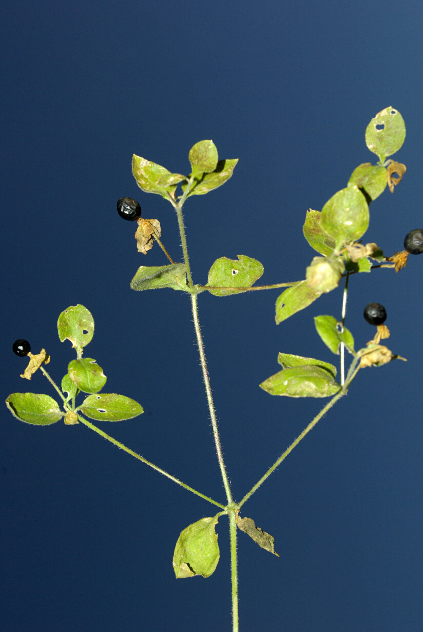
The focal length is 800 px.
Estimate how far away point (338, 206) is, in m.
0.233
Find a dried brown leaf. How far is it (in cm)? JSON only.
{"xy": [256, 533], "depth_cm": 26.0}
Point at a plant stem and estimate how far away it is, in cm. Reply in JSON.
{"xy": [209, 396], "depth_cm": 26.6}
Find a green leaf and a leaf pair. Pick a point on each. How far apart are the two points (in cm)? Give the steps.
Green leaf: at (302, 382), depth ≈ 23.3 cm
Leaf pair: at (199, 174), depth ≈ 25.3 cm
Offset across the image ≈ 7.1 cm
Depth offset = 25.3 - 23.3 = 2.0 cm
Straight-line distance = sqrt(offset across the image^2 + depth offset^2) = sqrt(7.1^2 + 2.0^2) = 7.4 cm
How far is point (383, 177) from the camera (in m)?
0.245
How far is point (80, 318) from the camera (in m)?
0.274
